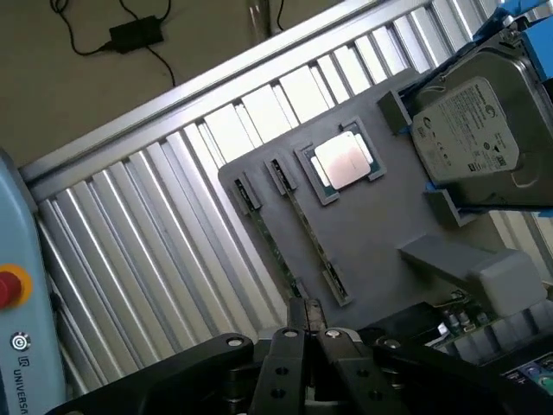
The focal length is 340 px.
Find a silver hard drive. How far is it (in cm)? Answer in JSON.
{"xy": [471, 133], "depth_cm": 22.3}
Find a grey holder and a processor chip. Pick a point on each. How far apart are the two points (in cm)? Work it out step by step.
Grey holder: pixel (372, 234), depth ≈ 31.4 cm
Processor chip: pixel (343, 160), depth ≈ 29.9 cm
Gap in the image plane ≈ 7.3 cm
Depth gap = 31.4 - 29.9 = 1.5 cm
Straight-line distance = √(gap in the image plane² + depth gap²) = √(7.3² + 1.5²) = 7.5 cm
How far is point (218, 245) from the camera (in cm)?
32.7
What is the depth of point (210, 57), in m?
1.175
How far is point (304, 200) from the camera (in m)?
0.314
